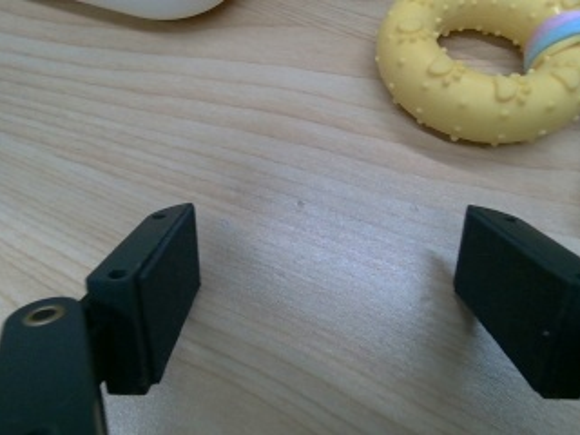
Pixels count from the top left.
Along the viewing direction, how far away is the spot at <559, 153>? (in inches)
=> That's 4.8 in.
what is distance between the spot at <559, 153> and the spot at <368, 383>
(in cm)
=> It comes to 9.3 cm.
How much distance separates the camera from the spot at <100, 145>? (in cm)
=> I'd estimate 12.7 cm.
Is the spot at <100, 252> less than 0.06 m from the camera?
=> nope
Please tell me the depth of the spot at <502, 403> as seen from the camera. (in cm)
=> I'd say 9.1 cm.
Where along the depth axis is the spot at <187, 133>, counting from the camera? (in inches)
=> The camera is 5.0 in from the spot at <187, 133>.
